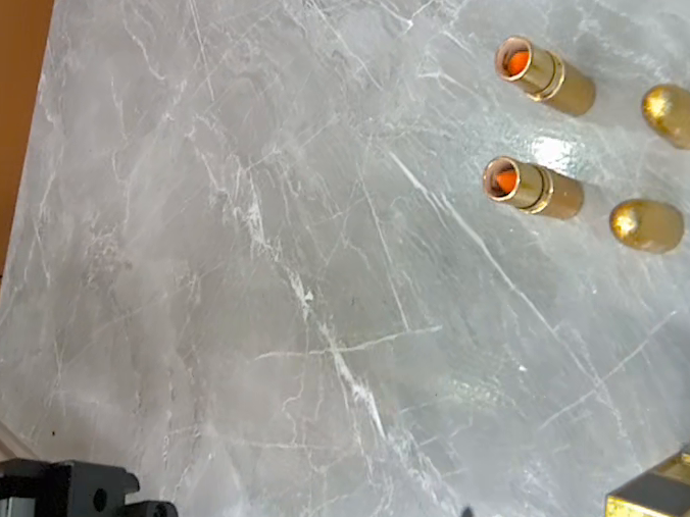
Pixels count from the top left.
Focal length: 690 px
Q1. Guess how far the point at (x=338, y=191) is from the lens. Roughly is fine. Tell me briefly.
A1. About 39cm from the camera.

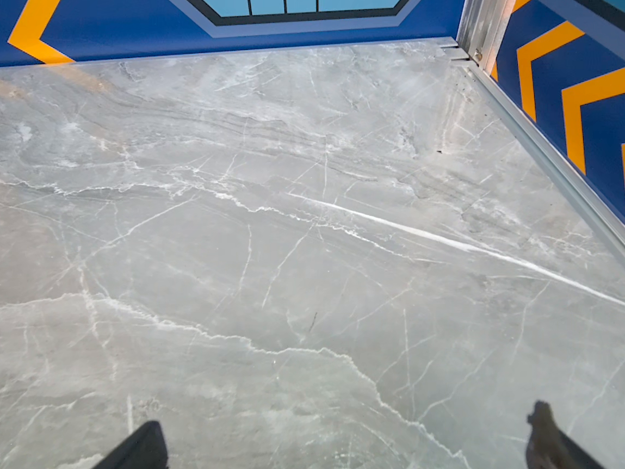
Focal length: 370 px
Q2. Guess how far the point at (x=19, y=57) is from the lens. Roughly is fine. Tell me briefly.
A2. About 40cm from the camera.

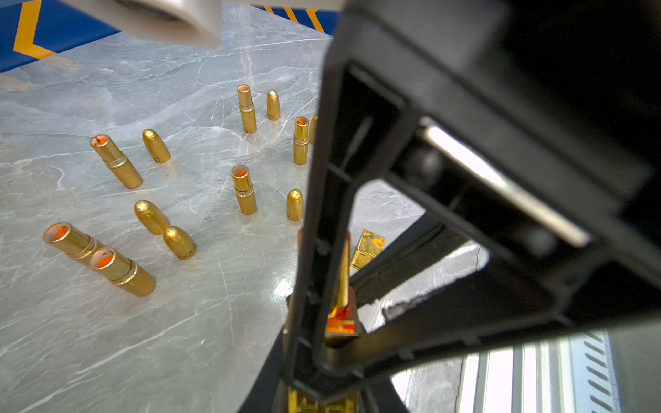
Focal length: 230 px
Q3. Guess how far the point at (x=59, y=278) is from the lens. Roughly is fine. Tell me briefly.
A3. About 21cm from the camera.

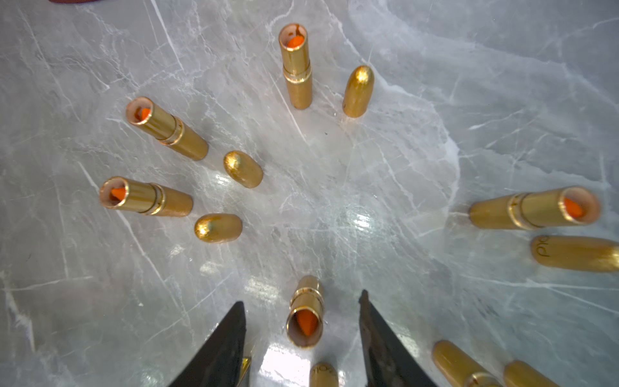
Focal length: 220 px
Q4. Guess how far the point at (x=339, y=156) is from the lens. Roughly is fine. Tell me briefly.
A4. About 17cm from the camera.

